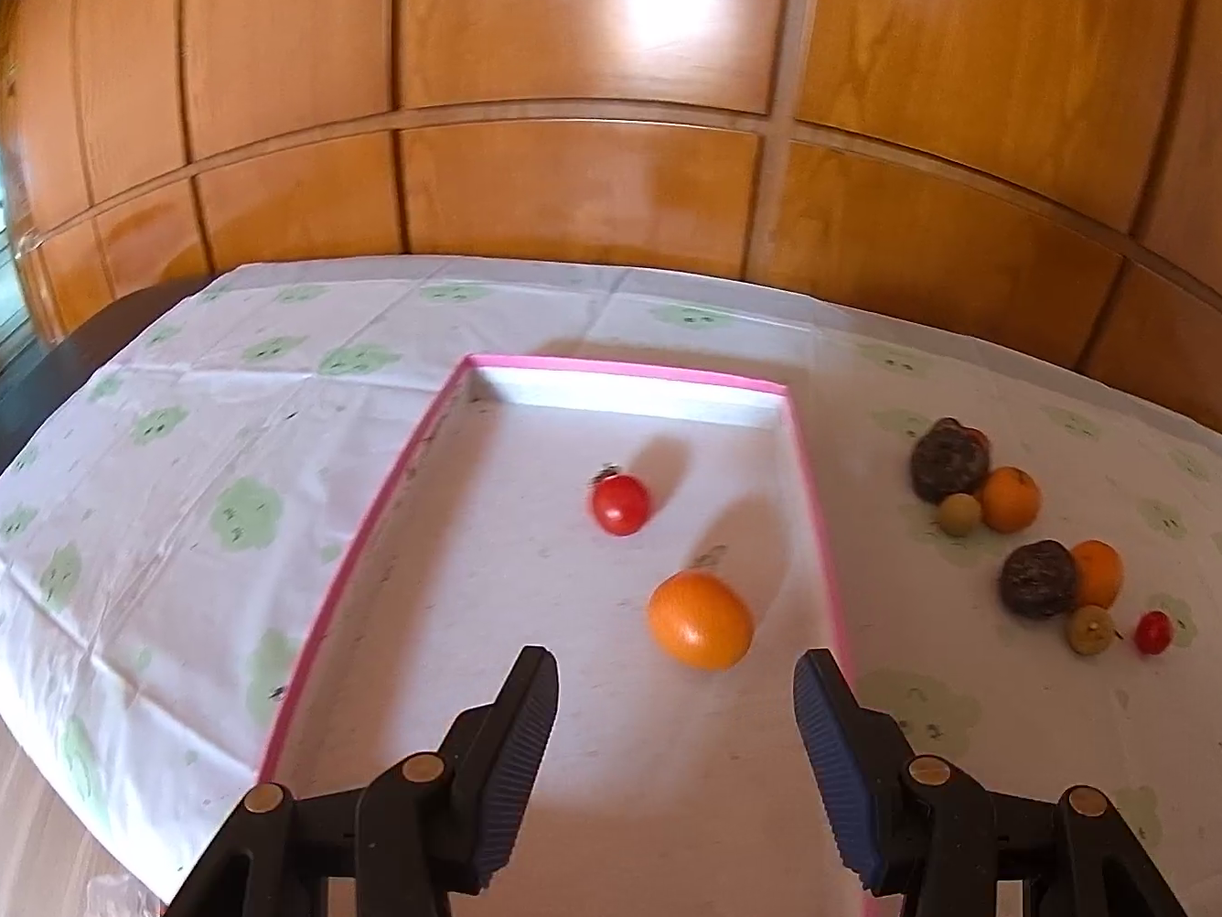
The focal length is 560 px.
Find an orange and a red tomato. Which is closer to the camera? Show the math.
Orange: pixel (699, 620), depth: about 19.4 cm
Red tomato: pixel (621, 505), depth: about 24.4 cm
Compare the depths: 19.4 < 24.4
Answer: orange
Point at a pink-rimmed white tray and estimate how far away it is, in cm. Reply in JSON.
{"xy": [816, 514], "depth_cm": 24.2}
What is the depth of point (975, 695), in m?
0.217
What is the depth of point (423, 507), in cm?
25.5
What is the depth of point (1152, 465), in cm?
38.4
